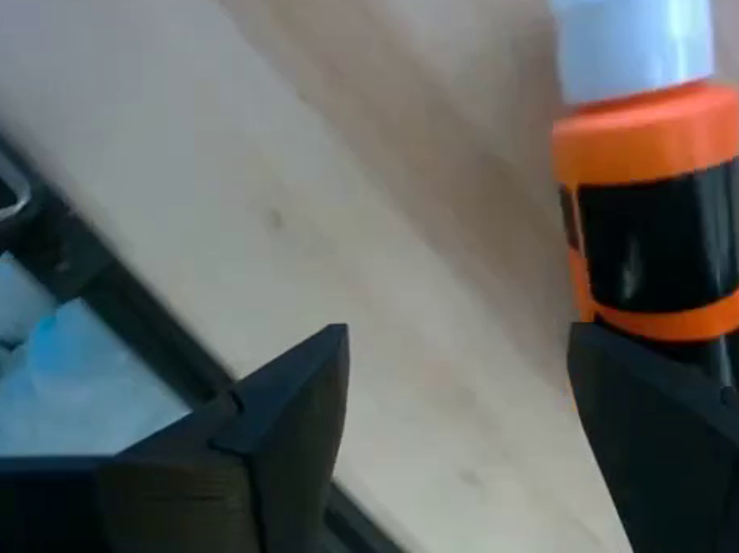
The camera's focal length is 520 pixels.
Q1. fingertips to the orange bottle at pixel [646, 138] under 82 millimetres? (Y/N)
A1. Y.

